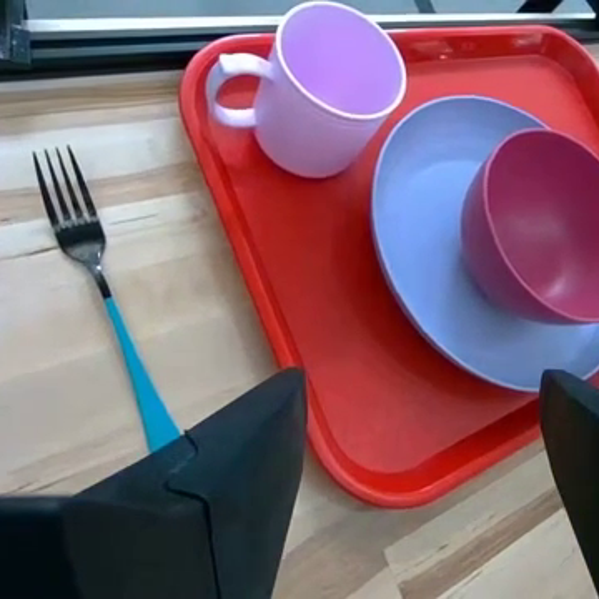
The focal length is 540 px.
(1) Is moving the gripper left a move away from the blue-handled fork @ 77,227? Reply YES or NO.
Solution: NO
(2) Where is the tray @ 415,425 relative to the blue-handled fork @ 77,227 in the image, left or right?
Solution: right
(3) Assume the gripper stays where it is. Does the pale pink plastic mug @ 333,69 need to move right to align with it? Reply YES or NO.
Solution: YES
(4) If the goal is to widen the gap to the tray @ 415,425, should the gripper travel up or down in the image?
Solution: up
